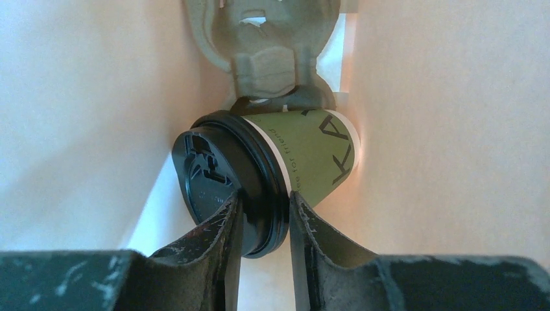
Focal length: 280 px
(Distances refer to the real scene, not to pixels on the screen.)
Operator: Report the point-to-point distance between the point at (251, 214) and the point at (249, 141).
Robot: ~3.7 centimetres
Operator: For this image, determine the depth of the point at (342, 122).
Robot: ~20.5 centimetres
Operator: Could you tell me how far apart the point at (334, 164) and the point at (311, 227) really are?
Robot: ~9.3 centimetres
Operator: Please verify whether the lens is less than 7 centimetres from the point at (251, 214). Write 1 for yes and 0 for no.
Robot: 0
